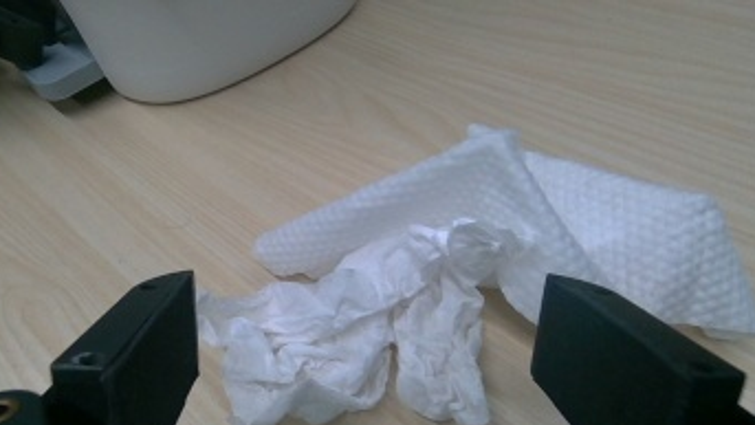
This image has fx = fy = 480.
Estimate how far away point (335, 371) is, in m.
0.152
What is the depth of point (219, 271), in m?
0.194
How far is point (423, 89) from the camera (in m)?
0.248
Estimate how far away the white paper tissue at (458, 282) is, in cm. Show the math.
Physical size ~ 15.8 cm
Edge pixels: (225, 360), (710, 199)
Apparent size = sqrt((710 - 225)**2 + (360 - 199)**2) = 511 px
Distance = focal length * physical size / apparent size = 480 * 15.8 / 511 = 14.8 cm
